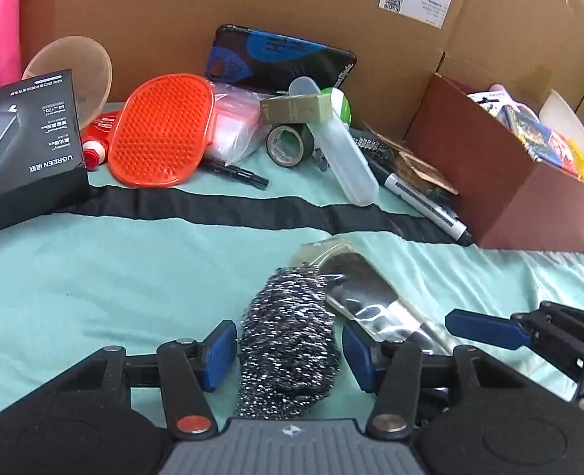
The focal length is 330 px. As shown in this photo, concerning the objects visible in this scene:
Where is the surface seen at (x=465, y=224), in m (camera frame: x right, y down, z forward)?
(0.164, -0.013, 0.286)

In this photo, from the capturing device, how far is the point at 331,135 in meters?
0.259

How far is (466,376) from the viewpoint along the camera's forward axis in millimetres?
74

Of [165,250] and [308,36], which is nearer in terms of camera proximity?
[165,250]

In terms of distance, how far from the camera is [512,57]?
0.307 m

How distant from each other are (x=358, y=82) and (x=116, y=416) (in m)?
0.352

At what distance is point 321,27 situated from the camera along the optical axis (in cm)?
27.2

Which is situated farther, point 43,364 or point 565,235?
point 565,235

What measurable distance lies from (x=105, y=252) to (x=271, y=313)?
0.362ft

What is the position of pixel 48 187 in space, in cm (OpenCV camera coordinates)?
(-14.9, -3.2, 16.2)

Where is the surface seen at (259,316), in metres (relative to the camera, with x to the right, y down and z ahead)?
(-0.014, 0.034, 0.140)

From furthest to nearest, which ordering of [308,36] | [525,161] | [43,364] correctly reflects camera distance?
[308,36] > [525,161] > [43,364]

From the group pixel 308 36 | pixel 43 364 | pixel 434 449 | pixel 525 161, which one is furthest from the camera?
pixel 308 36

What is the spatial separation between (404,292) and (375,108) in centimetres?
23.2

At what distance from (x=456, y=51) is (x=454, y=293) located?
0.897 feet

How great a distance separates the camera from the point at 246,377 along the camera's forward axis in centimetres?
12.7

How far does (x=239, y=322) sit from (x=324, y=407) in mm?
61

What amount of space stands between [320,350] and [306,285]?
1.23 inches

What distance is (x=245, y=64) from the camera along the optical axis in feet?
0.894

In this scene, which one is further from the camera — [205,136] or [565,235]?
[565,235]

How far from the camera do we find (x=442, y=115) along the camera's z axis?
312 mm

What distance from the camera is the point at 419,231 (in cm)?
26.0

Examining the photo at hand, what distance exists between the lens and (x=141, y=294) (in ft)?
0.533
